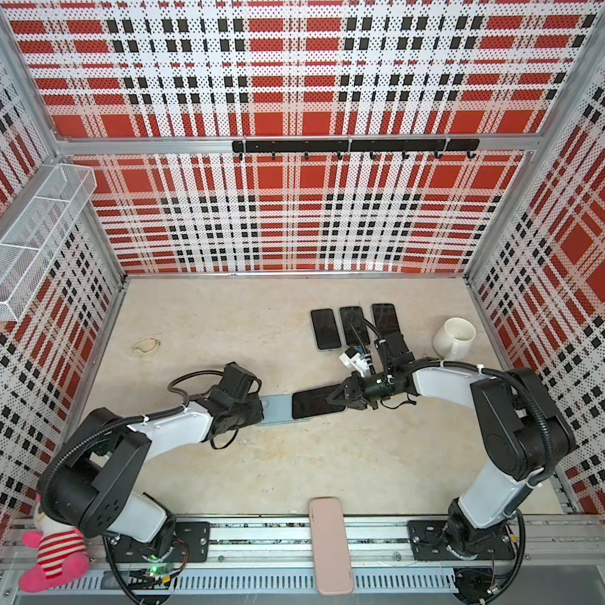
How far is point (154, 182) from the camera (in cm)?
101.0
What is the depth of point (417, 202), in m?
1.075
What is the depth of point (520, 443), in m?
0.477
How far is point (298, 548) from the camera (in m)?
0.746
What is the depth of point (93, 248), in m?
1.124
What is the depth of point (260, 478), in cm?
83.4
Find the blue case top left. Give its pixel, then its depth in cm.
(325, 329), 108.1 cm
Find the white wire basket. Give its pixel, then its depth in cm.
(5, 279), 70.8 cm
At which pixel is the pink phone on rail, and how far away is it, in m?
(332, 560), 0.711 m
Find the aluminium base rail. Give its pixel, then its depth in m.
(250, 558), 0.744 m
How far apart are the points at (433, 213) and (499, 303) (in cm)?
34.0
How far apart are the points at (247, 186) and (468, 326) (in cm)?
70.9
